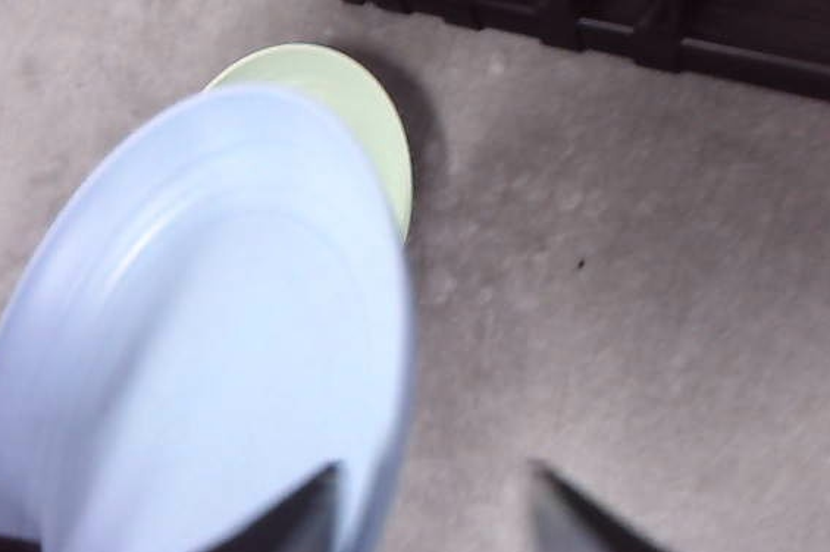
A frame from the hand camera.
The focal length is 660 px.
Q1. If the rack at (667, 37) is the target, which direction of camera turn would worsen the aim, left or right?
A. left
B. right
A1. A

Q2. Between saying the rack at (667, 37) is on the photo's right and saying it is on the photo's left, which is accurate, the first or the second?
A. the second
B. the first
A2. B

Q3. From which side should air be blown at the blue plate at (184, 335) to move it toward the photo's middle, right or left?
A. right
B. left
A3. B

Q4. If the goal is to get the blue plate at (184, 335) nearer the photo's vertical midline, should I tap its left or right side?
A. right
B. left
A4. B

